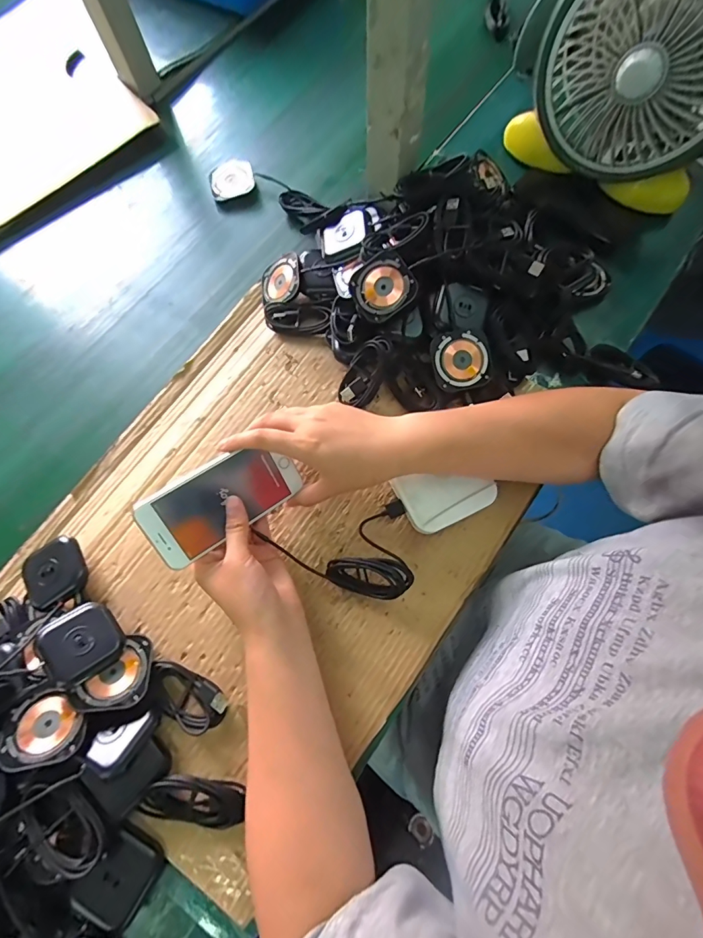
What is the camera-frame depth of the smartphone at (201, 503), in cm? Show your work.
Edges: (150, 544), (285, 457)
Real span parallel to the image plane: about 14.0 cm
Apparent span = sqrt((285 - 150)^2 + (544 - 457)^2) = 161 px
Focal length: about 420 px
Distance from the camera = focal length * real span / apparent span = 420 * 14.0 / 161 = 36.5 cm
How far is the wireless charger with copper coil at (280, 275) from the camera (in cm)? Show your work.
Edges: (283, 256), (283, 304)
Real span parallel to the image plane: about 5.5 cm
Apparent span = 304 - 256 = 48 px
Distance from the camera = focal length * real span / apparent span = 420 * 5.5 / 48 = 48.1 cm
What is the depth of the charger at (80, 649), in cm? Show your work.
Edges: (44, 666), (117, 622)
Real span parallel to the image plane: about 7.4 cm
Apparent span = sqrt((117 - 44)^2 + (666 - 622)^2) = 85 px
Distance from the camera = focal length * real span / apparent span = 420 * 7.4 / 85 = 36.6 cm
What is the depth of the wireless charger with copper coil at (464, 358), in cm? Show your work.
Edges: (431, 361), (491, 361)
Real span parallel to the image plane: about 6.1 cm
Apparent span = 491 - 431 = 60 px
Distance from the camera = focal length * real span / apparent span = 420 * 6.1 / 60 = 42.7 cm
